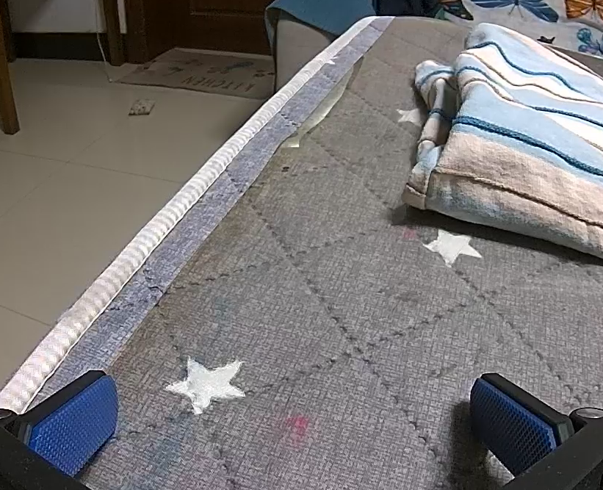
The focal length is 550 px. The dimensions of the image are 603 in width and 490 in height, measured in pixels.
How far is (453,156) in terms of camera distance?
0.720ft

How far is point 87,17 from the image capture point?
232.1cm

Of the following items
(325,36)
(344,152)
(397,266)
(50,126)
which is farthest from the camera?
(50,126)

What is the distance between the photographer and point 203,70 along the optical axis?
7.366ft

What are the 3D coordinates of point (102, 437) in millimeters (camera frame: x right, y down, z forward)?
(-52, 50, 132)

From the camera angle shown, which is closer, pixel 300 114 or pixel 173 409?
pixel 173 409

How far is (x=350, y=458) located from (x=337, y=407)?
0.018m

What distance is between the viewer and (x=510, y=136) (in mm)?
224

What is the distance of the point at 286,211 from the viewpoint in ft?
0.776

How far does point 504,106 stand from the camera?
0.238m

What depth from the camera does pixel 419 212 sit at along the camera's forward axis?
24.0 cm

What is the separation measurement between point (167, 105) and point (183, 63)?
1.498 ft

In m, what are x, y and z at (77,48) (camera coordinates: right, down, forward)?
(-1.086, -0.964, 2.415)

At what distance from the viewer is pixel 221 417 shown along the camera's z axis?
0.153 metres

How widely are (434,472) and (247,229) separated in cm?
12.5

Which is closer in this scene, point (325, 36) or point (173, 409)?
point (173, 409)

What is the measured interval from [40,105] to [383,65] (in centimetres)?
203.5

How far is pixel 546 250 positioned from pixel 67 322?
0.193 m

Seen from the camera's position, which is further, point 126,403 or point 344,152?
point 344,152

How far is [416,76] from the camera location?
14.55 inches

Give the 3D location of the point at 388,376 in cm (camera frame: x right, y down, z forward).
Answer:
(2.7, 4.1, 16.7)

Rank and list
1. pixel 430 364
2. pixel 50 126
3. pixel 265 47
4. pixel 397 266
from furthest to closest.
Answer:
1. pixel 265 47
2. pixel 50 126
3. pixel 397 266
4. pixel 430 364

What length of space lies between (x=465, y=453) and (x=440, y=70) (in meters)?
0.280
